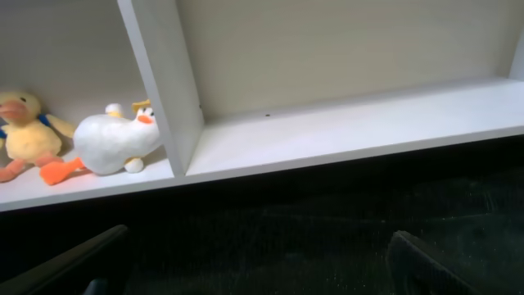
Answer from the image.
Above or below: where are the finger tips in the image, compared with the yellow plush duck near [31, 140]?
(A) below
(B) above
A
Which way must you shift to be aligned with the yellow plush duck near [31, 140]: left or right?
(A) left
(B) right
A
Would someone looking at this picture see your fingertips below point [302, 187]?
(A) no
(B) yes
B
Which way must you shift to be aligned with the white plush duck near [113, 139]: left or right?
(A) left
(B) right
A
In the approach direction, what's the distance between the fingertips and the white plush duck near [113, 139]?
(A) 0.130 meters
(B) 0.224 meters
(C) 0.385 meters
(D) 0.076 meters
B
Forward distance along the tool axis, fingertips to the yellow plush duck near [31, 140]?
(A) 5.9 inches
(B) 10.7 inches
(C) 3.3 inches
B
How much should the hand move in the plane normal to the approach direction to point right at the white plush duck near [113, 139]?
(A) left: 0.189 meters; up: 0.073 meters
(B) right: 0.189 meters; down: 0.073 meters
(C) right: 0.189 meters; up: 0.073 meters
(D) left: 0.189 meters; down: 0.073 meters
D
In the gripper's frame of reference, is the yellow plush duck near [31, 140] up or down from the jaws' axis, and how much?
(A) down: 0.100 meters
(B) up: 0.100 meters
A
